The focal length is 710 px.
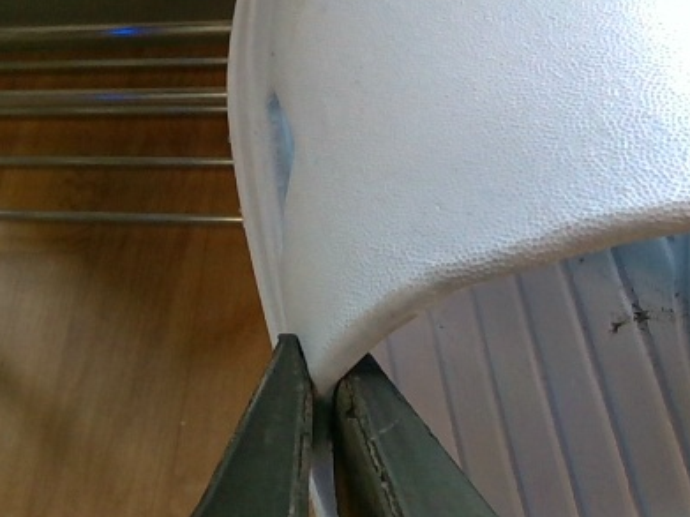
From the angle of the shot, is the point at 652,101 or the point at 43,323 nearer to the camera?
the point at 652,101

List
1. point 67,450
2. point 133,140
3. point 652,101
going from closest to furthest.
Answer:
point 652,101, point 67,450, point 133,140

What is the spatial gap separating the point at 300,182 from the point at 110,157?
603 millimetres

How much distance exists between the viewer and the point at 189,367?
0.57 metres

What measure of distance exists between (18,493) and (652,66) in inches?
22.13

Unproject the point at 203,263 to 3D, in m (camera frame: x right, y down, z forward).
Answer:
(-0.125, 0.005, 0.613)

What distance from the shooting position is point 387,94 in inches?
3.56

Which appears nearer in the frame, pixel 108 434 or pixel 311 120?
pixel 311 120

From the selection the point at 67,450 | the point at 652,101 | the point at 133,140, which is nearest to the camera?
the point at 652,101

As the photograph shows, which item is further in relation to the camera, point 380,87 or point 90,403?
point 90,403

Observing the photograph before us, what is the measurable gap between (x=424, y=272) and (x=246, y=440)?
0.086ft

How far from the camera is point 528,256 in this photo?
76 millimetres

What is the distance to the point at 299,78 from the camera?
0.10m

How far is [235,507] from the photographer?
0.07 meters

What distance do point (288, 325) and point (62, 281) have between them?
1.869 feet

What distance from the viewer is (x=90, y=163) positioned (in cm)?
65.3

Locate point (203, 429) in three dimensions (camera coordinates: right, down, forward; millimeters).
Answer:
(-110, 132, 545)

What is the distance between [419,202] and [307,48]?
36 mm

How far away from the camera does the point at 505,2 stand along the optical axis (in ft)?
0.29

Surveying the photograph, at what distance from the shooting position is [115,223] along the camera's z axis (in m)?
0.63

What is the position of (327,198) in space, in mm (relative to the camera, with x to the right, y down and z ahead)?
(-2, -8, 91)

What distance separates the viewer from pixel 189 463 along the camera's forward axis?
533 millimetres

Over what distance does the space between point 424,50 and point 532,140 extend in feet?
0.07
